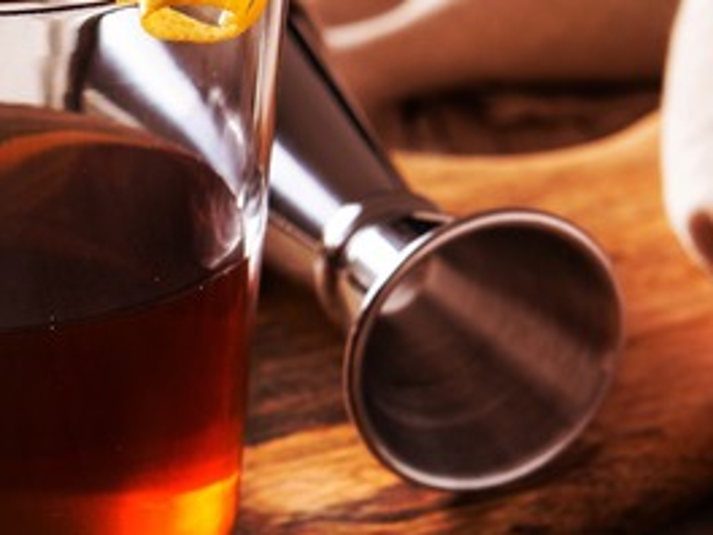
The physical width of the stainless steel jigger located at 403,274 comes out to 1.3 inches.
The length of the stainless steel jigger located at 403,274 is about 3.4 inches.
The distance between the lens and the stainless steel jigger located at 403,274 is 21.0 inches.
